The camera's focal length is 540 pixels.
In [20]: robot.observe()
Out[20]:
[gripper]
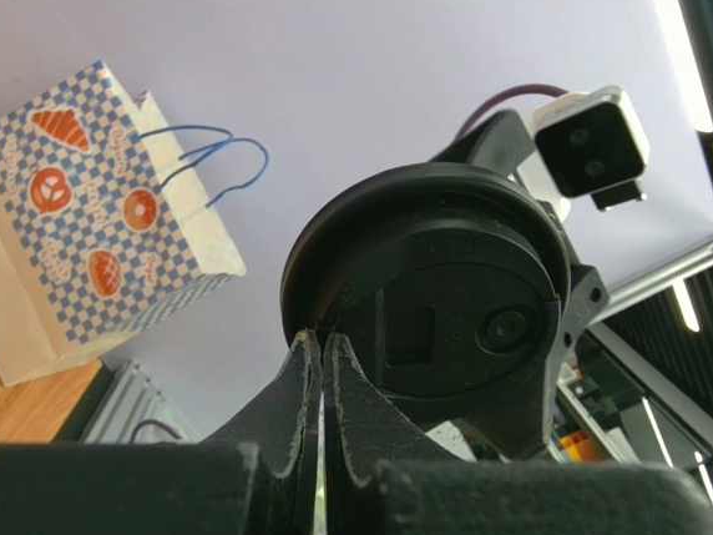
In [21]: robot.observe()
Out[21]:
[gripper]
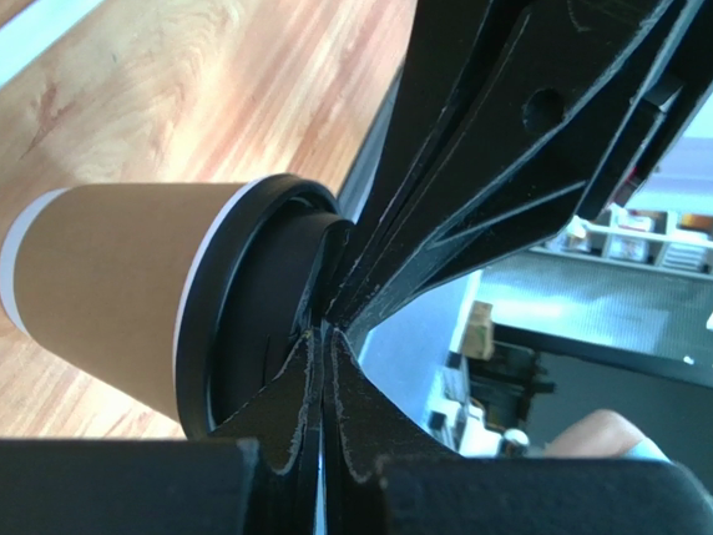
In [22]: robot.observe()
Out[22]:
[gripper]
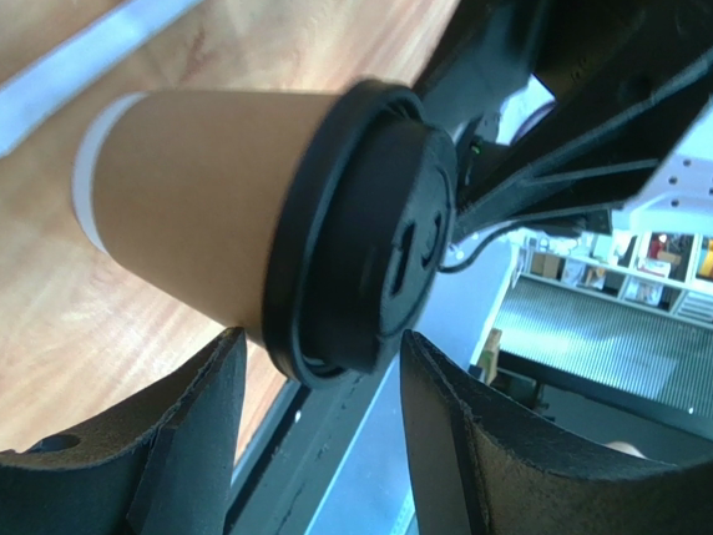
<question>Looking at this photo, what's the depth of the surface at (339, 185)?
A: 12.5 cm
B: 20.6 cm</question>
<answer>A</answer>
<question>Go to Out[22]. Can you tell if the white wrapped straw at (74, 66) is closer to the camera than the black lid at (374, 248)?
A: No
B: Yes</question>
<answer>A</answer>
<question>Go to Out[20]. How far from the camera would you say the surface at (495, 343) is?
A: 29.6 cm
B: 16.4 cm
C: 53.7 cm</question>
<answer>B</answer>
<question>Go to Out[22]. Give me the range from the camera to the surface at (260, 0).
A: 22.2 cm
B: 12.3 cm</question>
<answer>A</answer>
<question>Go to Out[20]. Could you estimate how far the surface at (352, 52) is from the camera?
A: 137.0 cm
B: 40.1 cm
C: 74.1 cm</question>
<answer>C</answer>
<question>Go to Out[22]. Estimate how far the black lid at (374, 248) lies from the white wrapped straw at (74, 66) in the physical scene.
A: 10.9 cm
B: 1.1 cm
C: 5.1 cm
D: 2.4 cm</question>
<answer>A</answer>
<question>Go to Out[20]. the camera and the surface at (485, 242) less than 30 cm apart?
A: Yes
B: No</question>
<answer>A</answer>
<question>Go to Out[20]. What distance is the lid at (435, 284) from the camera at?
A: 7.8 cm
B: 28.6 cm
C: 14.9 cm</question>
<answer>C</answer>
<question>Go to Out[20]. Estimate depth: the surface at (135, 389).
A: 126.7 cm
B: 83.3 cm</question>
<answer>B</answer>
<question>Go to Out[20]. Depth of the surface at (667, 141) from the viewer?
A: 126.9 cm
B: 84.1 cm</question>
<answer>B</answer>
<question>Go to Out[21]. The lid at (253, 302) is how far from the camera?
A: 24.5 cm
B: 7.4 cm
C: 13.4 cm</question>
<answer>C</answer>
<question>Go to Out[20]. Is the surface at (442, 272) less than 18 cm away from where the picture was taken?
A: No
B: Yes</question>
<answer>B</answer>
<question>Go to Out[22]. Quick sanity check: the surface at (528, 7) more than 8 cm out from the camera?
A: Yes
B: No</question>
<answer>A</answer>
